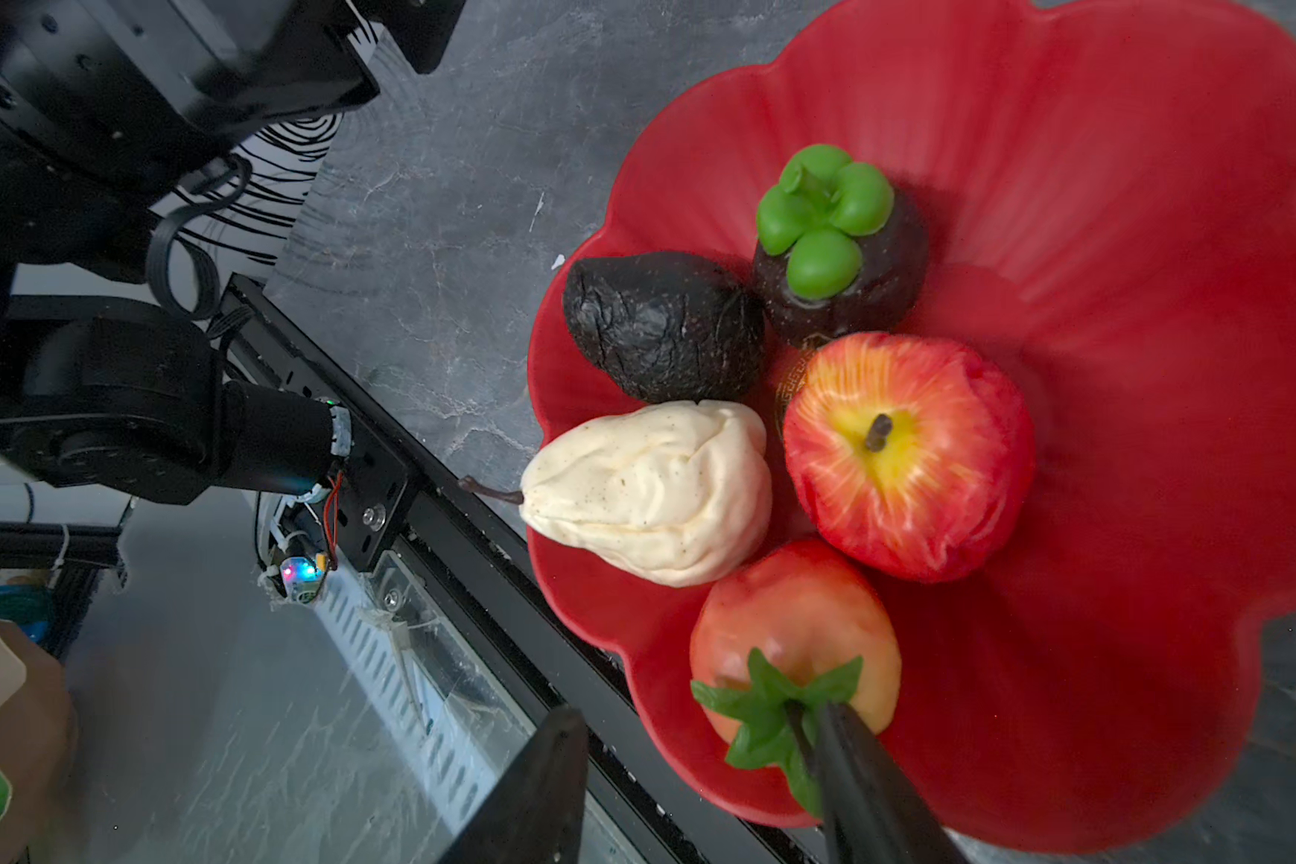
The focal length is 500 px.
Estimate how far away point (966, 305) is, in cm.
18.6
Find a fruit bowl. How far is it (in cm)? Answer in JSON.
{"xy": [1121, 388], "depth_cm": 15.2}
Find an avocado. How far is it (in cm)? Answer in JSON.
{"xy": [664, 325], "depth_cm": 17.8}
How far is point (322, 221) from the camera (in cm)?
45.2
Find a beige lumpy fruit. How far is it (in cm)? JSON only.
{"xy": [657, 496], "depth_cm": 15.3}
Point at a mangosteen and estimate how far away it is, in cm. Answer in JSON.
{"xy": [836, 232], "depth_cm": 15.5}
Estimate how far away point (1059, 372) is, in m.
0.166
